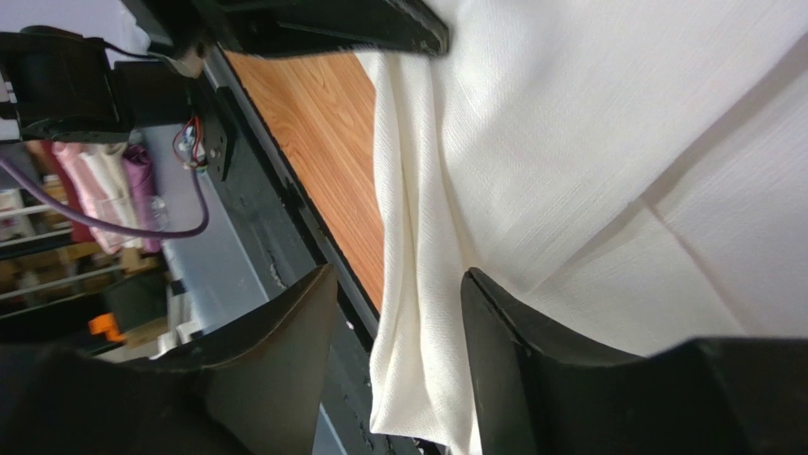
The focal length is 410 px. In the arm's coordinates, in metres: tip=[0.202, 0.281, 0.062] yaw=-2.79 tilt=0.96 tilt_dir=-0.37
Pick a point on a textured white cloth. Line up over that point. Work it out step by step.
Textured white cloth: at (584, 95)
Where the gripper would land: (475, 242)
Error right in the image ≈ 0.041 m
Error up in the image ≈ 0.062 m
Image right, in the arm's axes = (cos(yaw), sin(yaw)) = (cos(-2.79), sin(-2.79)) = (-0.939, -0.344)
Image up, in the arm's axes = (-sin(yaw), cos(yaw)) = (0.344, -0.939)
Move = error right × image right + error up × image up = 0.041 × (-0.939, -0.344) + 0.062 × (0.344, -0.939) = (-0.017, -0.072) m
Goal = tip + move = (0.202, 0.281) + (-0.017, -0.072) = (0.185, 0.209) m
Length of the move = √((-0.017)² + (-0.072)²) = 0.074 m
Lined up before moving (within 0.02 m)? 0.074 ≥ 0.02, so no
